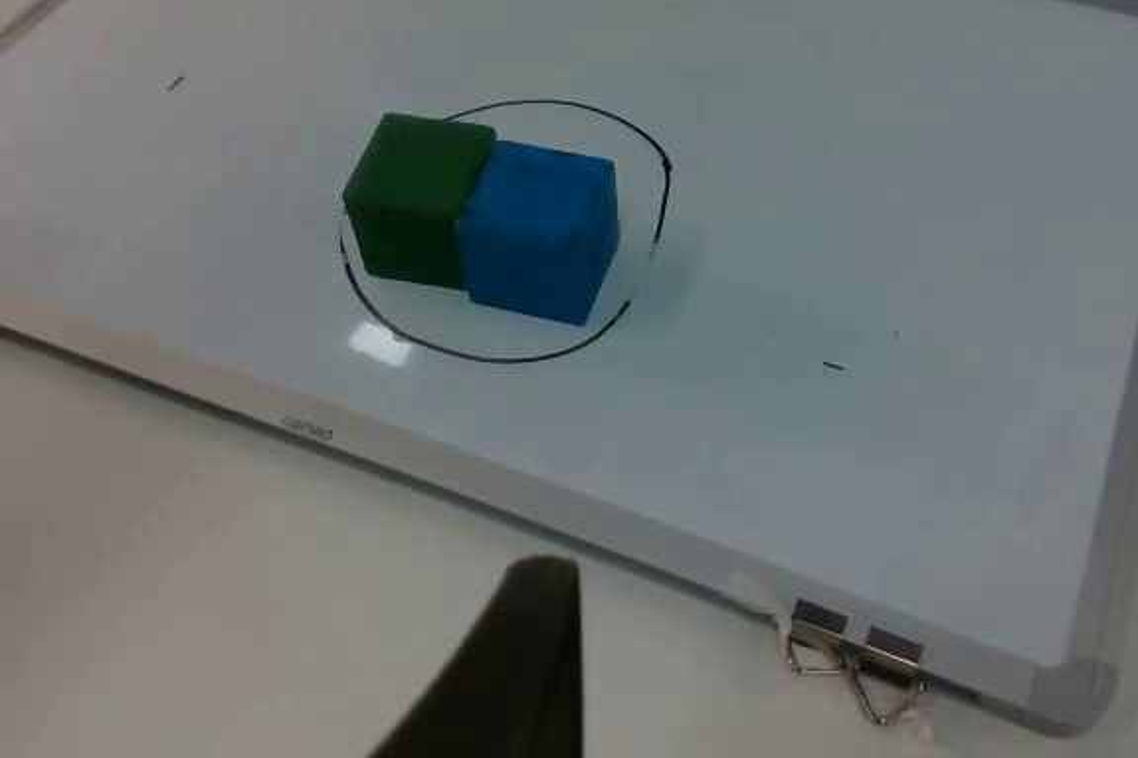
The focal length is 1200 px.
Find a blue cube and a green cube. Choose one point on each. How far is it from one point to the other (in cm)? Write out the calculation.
Blue cube: at (539, 224), depth ≈ 45.9 cm
Green cube: at (416, 175), depth ≈ 48.1 cm
Offset in the image plane ≈ 5.5 cm
Depth offset = 48.1 − 45.9 = 2.2 cm
Straight-line distance = √(offset in the image plane² + depth offset²) = √(5.5² + 2.2²) = 5.9 cm
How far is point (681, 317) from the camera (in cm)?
49.4
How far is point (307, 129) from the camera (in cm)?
57.7
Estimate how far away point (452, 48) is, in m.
0.61
